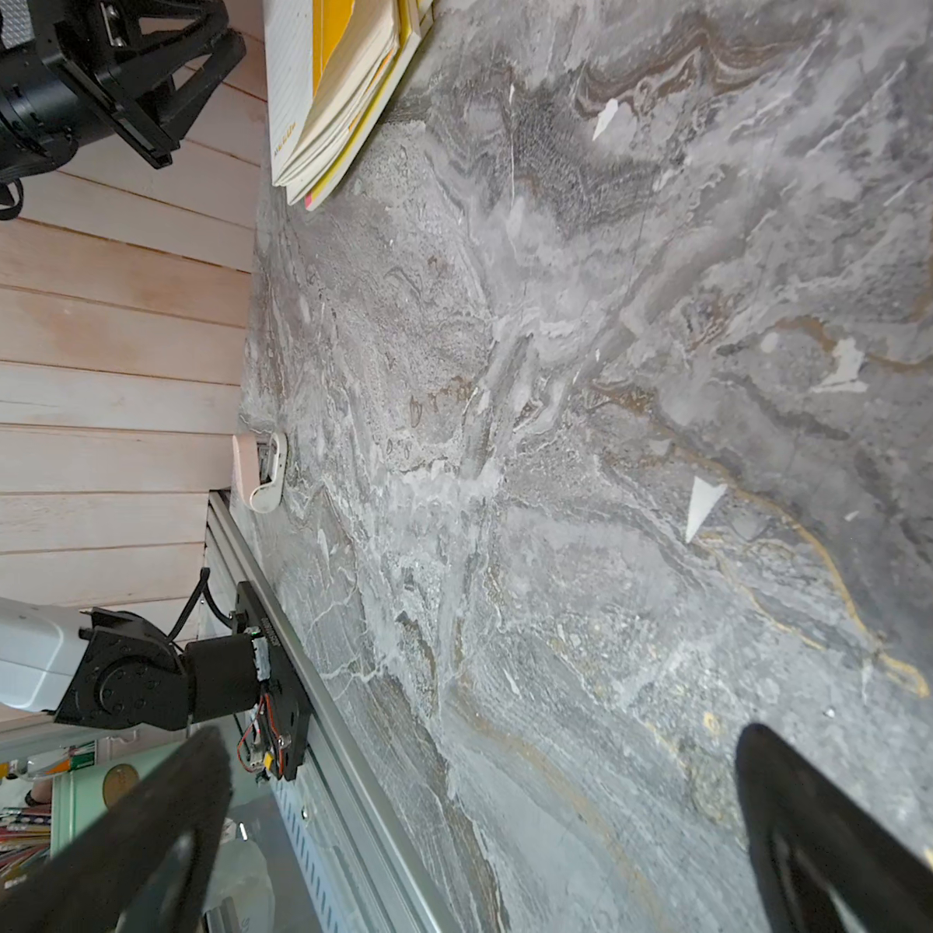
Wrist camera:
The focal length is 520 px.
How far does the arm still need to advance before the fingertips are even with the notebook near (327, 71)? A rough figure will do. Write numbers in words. thirty-one centimetres
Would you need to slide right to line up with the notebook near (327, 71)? no
